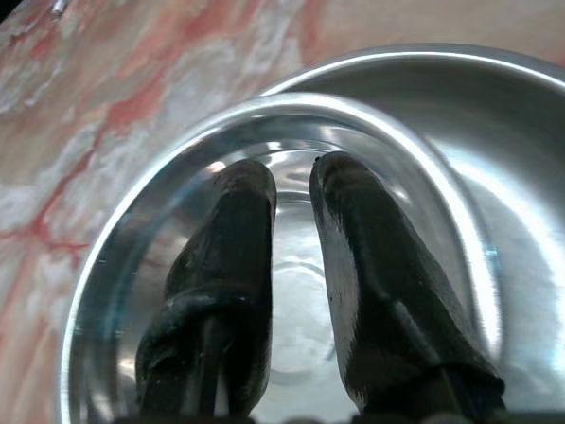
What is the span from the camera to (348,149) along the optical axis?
134 mm

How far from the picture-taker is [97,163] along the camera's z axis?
30.4 centimetres

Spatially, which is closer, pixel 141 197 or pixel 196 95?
pixel 141 197

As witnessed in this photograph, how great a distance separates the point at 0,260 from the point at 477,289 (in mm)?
365

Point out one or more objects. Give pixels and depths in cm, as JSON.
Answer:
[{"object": "bowl", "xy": [121, 272], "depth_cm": 16.0}]

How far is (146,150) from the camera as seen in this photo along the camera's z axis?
10.38 inches

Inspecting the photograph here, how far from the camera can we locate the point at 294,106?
0.130m

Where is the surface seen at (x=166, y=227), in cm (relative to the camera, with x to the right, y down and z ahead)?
(-5.2, 0.7, 16.7)

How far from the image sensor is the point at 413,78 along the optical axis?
0.465ft

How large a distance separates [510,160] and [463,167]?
1.5 centimetres

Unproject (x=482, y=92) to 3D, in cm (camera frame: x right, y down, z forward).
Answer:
(6.9, -4.2, 13.0)

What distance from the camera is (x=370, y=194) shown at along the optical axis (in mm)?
73

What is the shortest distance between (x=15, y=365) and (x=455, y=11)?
0.329 meters

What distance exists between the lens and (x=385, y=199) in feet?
0.240

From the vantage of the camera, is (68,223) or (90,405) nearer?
(90,405)

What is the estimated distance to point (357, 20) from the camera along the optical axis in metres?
0.208

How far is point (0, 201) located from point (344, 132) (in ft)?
1.258

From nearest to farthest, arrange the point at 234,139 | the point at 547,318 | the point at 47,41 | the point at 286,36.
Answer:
the point at 547,318
the point at 234,139
the point at 286,36
the point at 47,41
